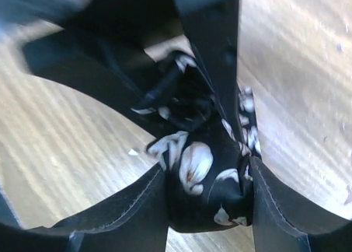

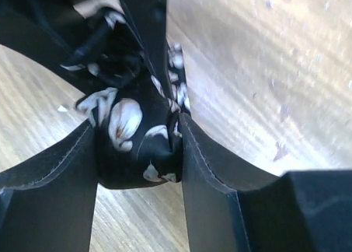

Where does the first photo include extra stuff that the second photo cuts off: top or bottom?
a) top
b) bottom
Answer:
a) top
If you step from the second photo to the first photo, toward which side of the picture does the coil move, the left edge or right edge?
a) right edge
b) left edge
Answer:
a) right edge
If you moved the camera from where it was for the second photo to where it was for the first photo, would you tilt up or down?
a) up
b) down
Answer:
a) up
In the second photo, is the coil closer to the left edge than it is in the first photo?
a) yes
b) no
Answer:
a) yes
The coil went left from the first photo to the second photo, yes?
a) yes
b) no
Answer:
a) yes
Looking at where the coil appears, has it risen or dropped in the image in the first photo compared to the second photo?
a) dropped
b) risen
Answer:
a) dropped
